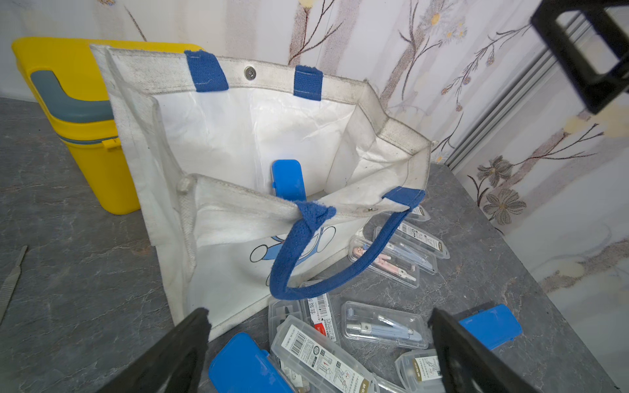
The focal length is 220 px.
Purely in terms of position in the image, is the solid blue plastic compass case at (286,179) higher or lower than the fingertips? higher
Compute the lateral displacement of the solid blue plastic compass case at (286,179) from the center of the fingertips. left: 0.050 m
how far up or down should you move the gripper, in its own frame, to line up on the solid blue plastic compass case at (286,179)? down: 0.045 m
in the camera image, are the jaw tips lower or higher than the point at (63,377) higher
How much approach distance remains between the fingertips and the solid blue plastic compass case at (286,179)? 0.246 m
